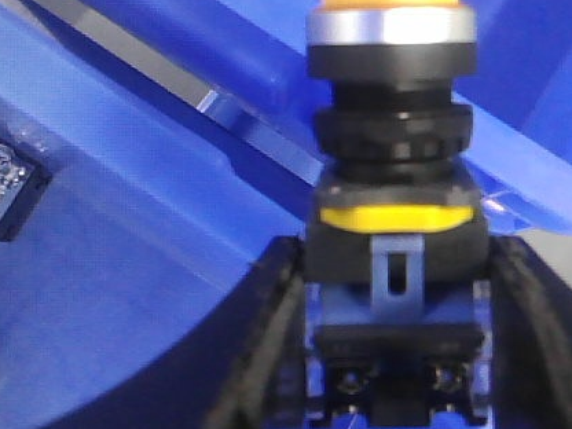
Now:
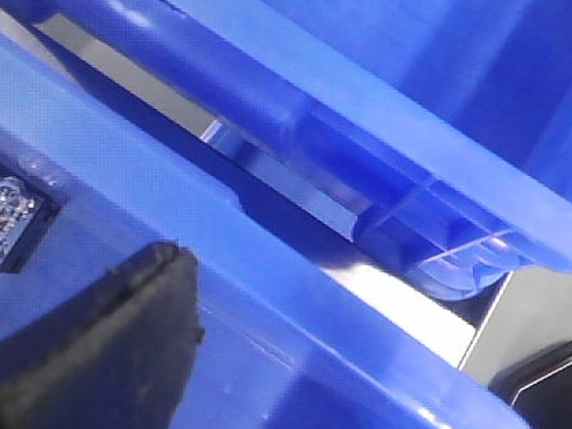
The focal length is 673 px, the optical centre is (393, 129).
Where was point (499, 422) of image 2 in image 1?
hidden
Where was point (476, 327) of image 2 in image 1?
hidden
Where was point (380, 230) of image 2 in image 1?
hidden
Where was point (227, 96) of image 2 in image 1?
[217, 57]
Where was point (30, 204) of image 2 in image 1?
[21, 171]
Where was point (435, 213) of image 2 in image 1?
hidden
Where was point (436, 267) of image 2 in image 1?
hidden
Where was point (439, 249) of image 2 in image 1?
hidden
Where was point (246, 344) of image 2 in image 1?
hidden
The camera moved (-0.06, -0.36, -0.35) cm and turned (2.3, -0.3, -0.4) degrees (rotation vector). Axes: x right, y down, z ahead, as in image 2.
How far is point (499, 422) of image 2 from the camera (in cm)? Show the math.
In image 1: hidden, so can't triangulate
Depth: about 16.6 cm
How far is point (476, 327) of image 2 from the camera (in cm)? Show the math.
In image 1: hidden, so can't triangulate
Depth: about 33.0 cm
